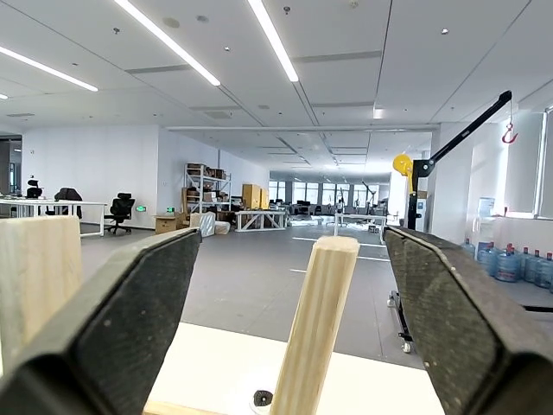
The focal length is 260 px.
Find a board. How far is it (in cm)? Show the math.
Position in the image: (325, 289)
Endpoints: (294, 321), (336, 333)
Span in pixels = √((336 − 294)² + (333 − 321)²) = 44 px
Physical span ≈ 1.9 cm
Depth = focal length × physical span / span in pixels = 260 × 1.9 / 44 = 11.2 cm
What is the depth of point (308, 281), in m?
0.11
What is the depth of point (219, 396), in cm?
32.9
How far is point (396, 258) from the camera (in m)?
0.09
